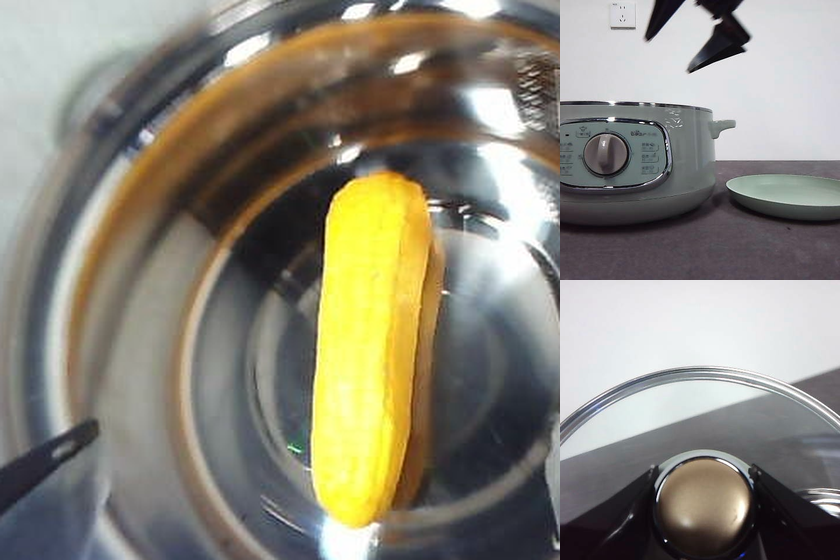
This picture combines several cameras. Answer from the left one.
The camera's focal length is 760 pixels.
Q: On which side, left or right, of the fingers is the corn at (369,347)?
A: right
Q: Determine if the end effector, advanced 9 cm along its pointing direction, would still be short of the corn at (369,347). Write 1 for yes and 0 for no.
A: 1
